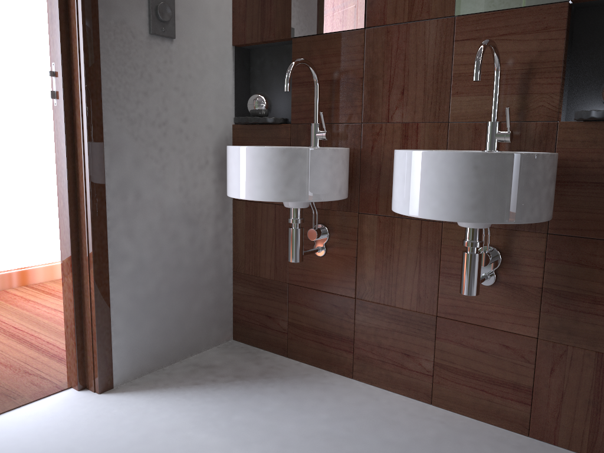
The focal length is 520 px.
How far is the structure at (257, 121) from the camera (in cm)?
211.1
